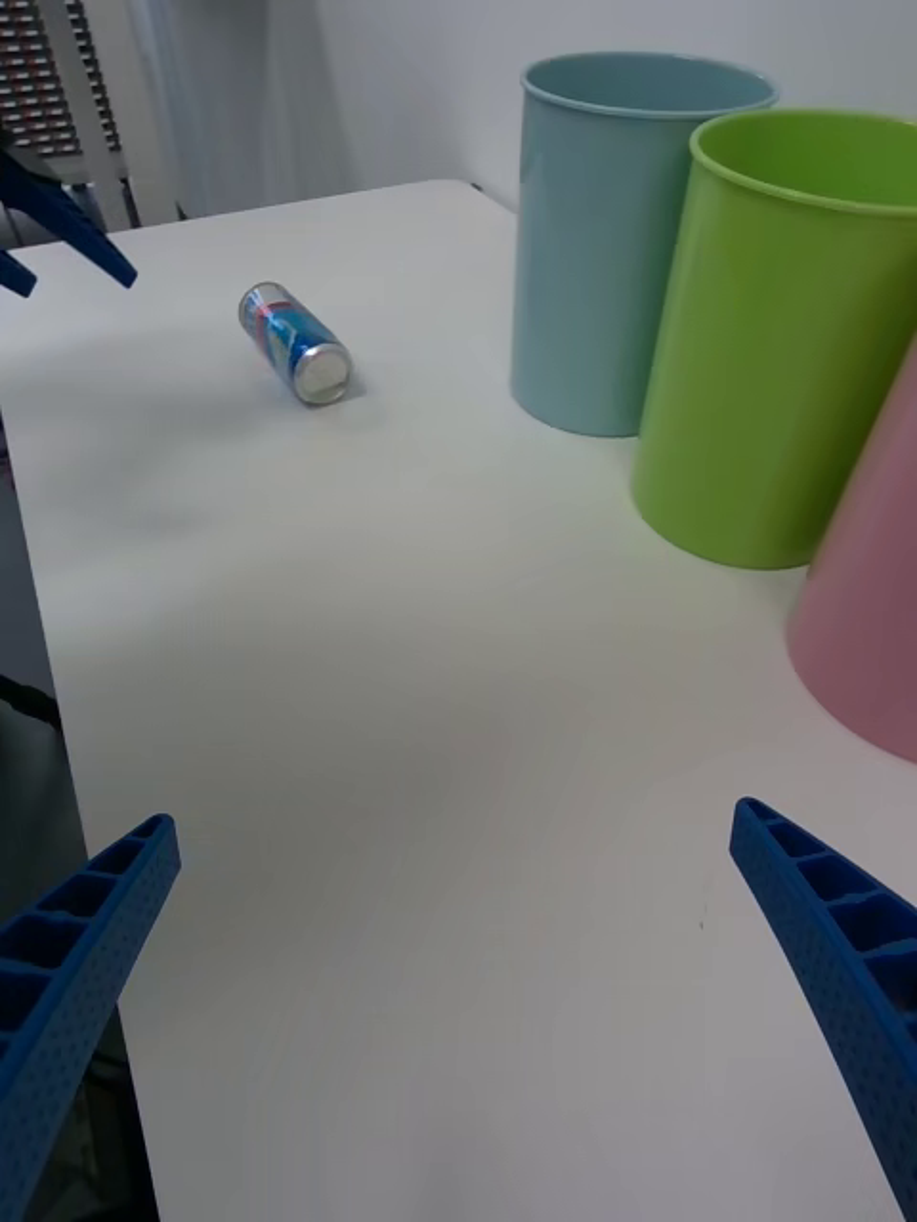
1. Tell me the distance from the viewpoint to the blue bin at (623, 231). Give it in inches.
18 inches
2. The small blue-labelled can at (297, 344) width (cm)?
5 centimetres
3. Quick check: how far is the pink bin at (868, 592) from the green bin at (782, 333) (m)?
0.14 metres
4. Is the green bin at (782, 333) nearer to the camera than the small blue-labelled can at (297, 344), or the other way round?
The green bin
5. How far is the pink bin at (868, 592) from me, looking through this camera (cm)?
36 centimetres
